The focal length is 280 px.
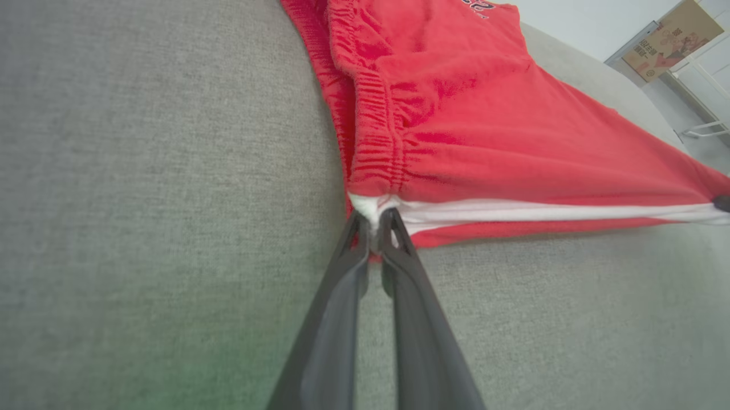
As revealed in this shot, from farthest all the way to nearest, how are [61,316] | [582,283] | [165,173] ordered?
[582,283] > [165,173] > [61,316]

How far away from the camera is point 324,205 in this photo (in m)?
0.124

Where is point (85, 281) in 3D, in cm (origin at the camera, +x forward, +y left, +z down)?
(8.4, 8.8, 2.8)

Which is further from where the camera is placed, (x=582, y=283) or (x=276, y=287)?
(x=582, y=283)

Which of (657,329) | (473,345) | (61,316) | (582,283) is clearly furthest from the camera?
(657,329)

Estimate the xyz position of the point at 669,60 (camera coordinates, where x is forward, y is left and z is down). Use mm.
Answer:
(1785, -2110, -921)

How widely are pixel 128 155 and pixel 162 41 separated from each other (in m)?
0.062

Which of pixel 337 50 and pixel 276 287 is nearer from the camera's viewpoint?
pixel 276 287

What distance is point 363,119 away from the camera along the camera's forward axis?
134 millimetres

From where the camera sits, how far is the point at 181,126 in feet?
0.372

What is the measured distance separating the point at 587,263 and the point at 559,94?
6.92 inches

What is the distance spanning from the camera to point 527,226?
16.5 centimetres

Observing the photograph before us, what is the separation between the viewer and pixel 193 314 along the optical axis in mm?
92

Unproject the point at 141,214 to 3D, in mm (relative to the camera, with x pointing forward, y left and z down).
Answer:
(96, 79, 7)

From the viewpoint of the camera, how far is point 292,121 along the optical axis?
0.135m

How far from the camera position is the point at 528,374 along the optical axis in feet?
0.448

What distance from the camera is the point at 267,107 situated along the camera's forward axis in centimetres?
13.2

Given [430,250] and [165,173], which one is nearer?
[165,173]

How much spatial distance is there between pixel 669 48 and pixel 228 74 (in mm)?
2851

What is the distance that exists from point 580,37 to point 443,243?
4.913 ft

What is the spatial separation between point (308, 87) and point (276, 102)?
2.1 cm

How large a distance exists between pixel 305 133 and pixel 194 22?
0.082 meters

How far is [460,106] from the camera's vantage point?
0.627 ft
